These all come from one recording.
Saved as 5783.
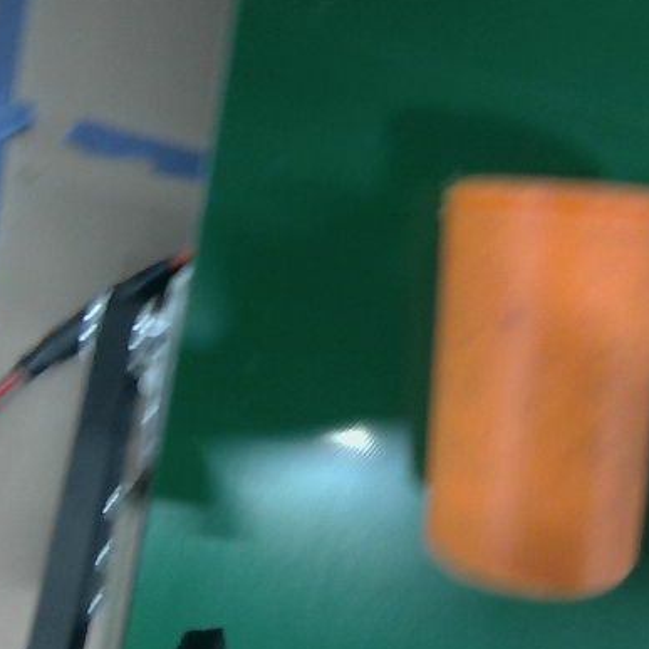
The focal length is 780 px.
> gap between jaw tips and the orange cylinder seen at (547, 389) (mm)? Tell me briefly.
My estimate: 56 mm.
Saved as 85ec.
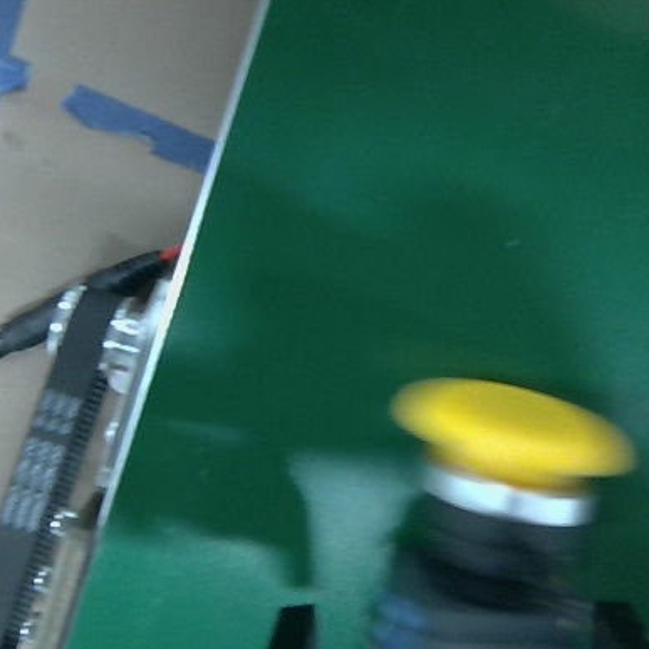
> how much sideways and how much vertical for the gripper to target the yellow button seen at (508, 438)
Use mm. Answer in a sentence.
Translate 11 mm right and 43 mm up.
